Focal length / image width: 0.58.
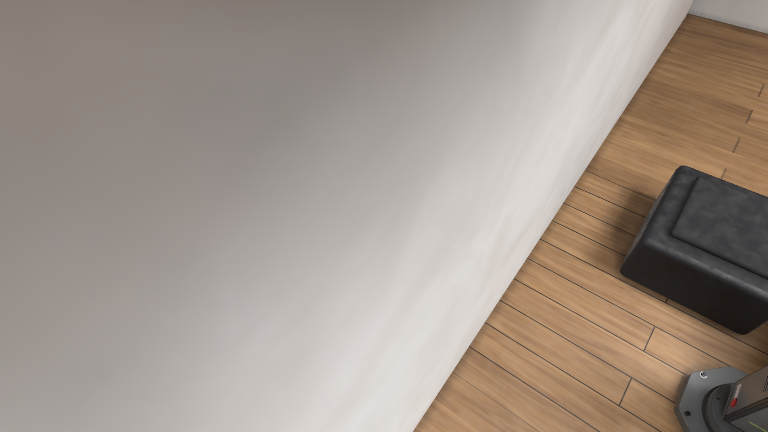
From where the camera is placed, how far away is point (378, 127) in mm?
491

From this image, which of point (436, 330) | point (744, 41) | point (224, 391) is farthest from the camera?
point (744, 41)

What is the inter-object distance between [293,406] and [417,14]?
1.789 ft

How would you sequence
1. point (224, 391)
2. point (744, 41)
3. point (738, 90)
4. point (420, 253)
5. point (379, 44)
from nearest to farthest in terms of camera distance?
point (379, 44), point (224, 391), point (420, 253), point (738, 90), point (744, 41)

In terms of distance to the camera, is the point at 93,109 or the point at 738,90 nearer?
the point at 93,109

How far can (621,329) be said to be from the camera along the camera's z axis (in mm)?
1907

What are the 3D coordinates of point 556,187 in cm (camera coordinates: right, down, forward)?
(69.6, -11.5, 183.6)

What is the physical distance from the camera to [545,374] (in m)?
1.828

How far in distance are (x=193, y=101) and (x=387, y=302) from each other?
559mm

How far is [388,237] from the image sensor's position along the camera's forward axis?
65.6 cm

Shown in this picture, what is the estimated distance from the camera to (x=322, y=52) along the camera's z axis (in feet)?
1.200

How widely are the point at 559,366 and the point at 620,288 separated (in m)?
0.474

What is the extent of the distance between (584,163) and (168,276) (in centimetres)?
225.1

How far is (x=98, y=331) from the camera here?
314 mm

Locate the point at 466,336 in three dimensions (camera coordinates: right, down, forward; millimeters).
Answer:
(313, 457, 1728)

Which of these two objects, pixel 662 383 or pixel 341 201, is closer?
pixel 341 201

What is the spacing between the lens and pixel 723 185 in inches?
74.30

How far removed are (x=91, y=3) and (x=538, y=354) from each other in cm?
195.0

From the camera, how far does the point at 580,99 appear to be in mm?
1371

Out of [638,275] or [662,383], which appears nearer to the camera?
[662,383]

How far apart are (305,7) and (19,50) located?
0.181 metres

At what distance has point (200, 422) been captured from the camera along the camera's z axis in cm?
47.5

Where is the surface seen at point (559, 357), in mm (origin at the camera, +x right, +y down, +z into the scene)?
(718, 579, 1862)
